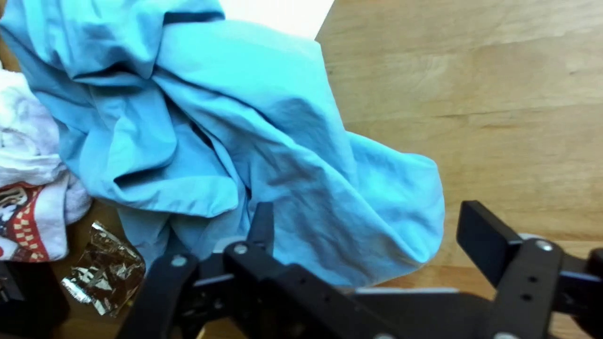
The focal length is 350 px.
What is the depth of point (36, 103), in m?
0.32
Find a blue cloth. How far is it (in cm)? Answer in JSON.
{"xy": [292, 170], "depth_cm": 26.1}
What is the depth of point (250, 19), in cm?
27.9
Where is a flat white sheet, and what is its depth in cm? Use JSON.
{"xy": [287, 14], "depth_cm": 27.0}
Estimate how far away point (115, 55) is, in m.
0.22
